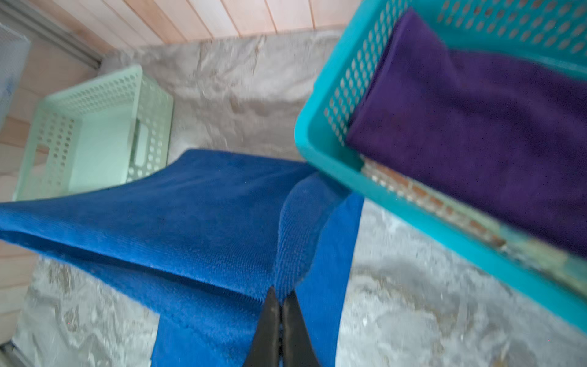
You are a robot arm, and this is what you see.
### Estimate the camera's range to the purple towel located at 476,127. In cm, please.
~20 cm.

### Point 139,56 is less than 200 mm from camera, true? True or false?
False.

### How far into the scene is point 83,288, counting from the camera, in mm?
~419 mm.

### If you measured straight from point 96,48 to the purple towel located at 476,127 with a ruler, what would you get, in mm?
~810 mm.

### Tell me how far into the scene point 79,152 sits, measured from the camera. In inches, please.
~20 in.

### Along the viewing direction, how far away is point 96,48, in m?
~0.54 m.

